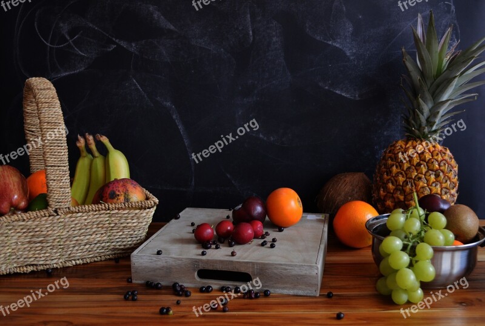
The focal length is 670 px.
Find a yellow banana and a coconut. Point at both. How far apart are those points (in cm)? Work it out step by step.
Yellow banana: at (95, 170), depth: about 130.0 cm
Coconut: at (344, 191), depth: about 131.3 cm
Offset in the image plane: about 48.3 cm
Depth offset = 131.3 - 130.0 = 1.3 cm
Total distance = sqrt(offset in the image plane^2 + depth offset^2) = sqrt(48.3^2 + 1.3^2) = 48.3 cm
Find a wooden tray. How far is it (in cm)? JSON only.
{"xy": [240, 268], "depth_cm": 105.0}
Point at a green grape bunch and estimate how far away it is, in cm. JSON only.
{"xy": [410, 252], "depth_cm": 101.1}
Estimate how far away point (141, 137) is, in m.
1.393
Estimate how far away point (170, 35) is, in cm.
135.7
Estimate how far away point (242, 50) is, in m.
1.350
